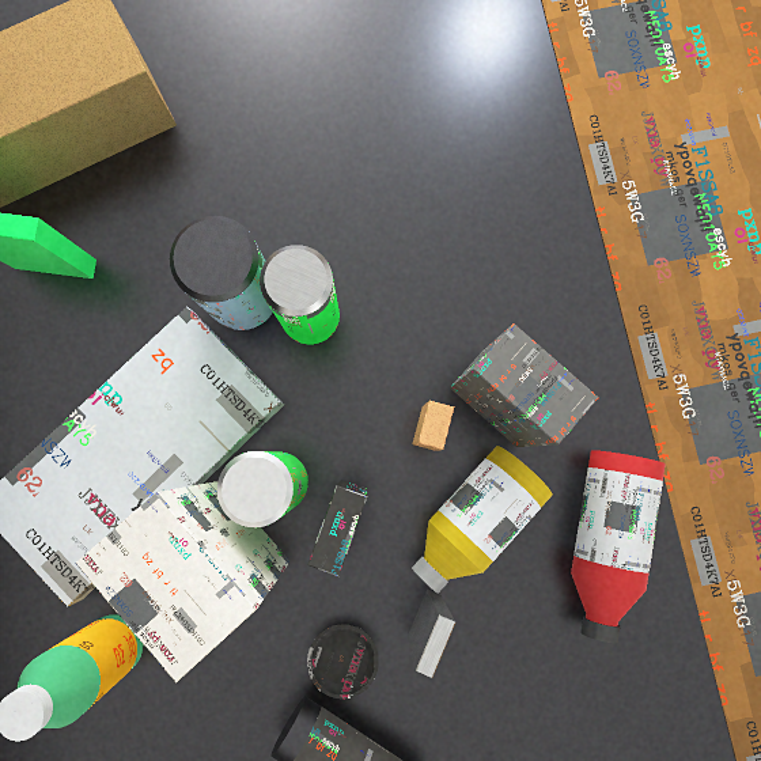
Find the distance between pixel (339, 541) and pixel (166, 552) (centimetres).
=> 12.7 centimeters
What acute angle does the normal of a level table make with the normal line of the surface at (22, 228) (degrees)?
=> 0 degrees
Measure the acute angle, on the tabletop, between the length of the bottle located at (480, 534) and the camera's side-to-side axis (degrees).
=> 47 degrees
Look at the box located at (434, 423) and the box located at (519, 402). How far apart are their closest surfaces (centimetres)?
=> 2.0 centimeters
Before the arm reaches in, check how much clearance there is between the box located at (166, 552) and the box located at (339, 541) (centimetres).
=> 2.8 centimeters
